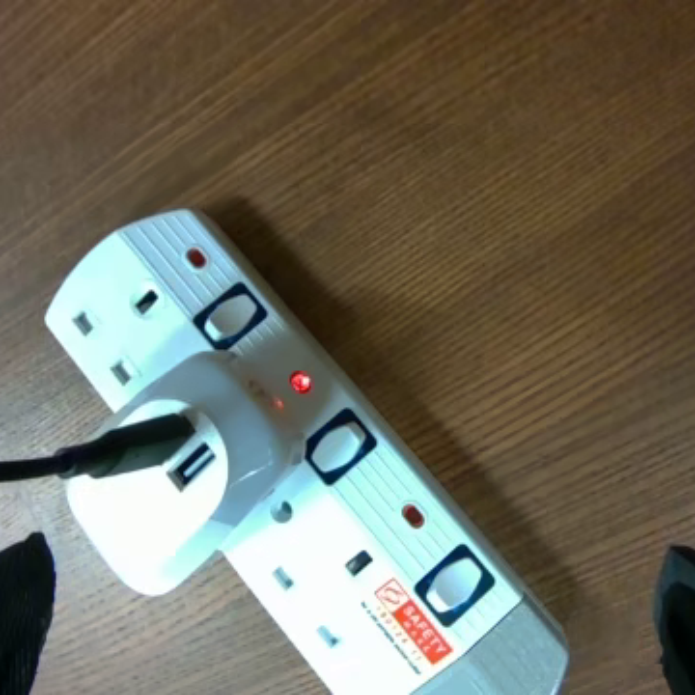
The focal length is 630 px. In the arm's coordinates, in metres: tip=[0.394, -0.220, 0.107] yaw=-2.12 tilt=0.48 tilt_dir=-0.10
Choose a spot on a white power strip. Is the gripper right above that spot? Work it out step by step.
White power strip: pixel (410, 616)
Where the gripper would land: (432, 450)
Offset right in the picture ≈ -0.003 m
Offset up in the picture ≈ -0.047 m
Picture right, in the arm's axes = (cos(yaw), sin(yaw)) = (cos(-2.12), sin(-2.12)) = (-0.522, -0.853)
Picture up, in the arm's axes = (-sin(yaw), cos(yaw)) = (0.853, -0.522)
Move = offset right * picture right + offset up * picture up = -0.003 * (-0.522, -0.853) + (-0.047) * (0.853, -0.522) = (-0.039, 0.027) m
Target = tip + move = (0.394, -0.220) + (-0.039, 0.027) = (0.355, -0.193) m
Length of the move = sqrt((-0.039)^2 + 0.027^2) = 0.047 m
Lined up (within 0.02 m)? 0.047 >= 0.02, so no
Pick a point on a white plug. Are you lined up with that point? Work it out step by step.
White plug: pixel (161, 512)
Where the gripper would land: (432, 450)
Offset right in the picture ≈ -0.067 m
Offset up in the picture ≈ -0.011 m
Picture right, in the arm's axes = (cos(yaw), sin(yaw)) = (cos(-2.12), sin(-2.12)) = (-0.522, -0.853)
Picture up, in the arm's axes = (-sin(yaw), cos(yaw)) = (0.853, -0.522)
Move = offset right * picture right + offset up * picture up = -0.067 * (-0.522, -0.853) + (-0.011) * (0.853, -0.522) = (0.026, 0.063) m
Target = tip + move = (0.394, -0.220) + (0.026, 0.063) = (0.420, -0.157) m
Length of the move = sqrt(0.026^2 + 0.063^2) = 0.068 m
Lined up (within 0.02 m)? 0.068 >= 0.02, so no
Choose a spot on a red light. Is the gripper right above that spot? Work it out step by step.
Red light: pixel (298, 379)
Where the gripper would land: (432, 450)
Offset right in the picture ≈ -0.041 m
Offset up in the picture ≈ 0.024 m
Picture right, in the arm's axes = (cos(yaw), sin(yaw)) = (cos(-2.12), sin(-2.12)) = (-0.522, -0.853)
Picture up, in the arm's axes = (-sin(yaw), cos(yaw)) = (0.853, -0.522)
Move = offset right * picture right + offset up * picture up = -0.041 * (-0.522, -0.853) + 0.024 * (0.853, -0.522) = (0.042, 0.022) m
Target = tip + move = (0.394, -0.220) + (0.042, 0.022) = (0.436, -0.198) m
Length of the move = sqrt(0.042^2 + 0.022^2) = 0.047 m
Lined up (within 0.02 m)? 0.047 >= 0.02, so no
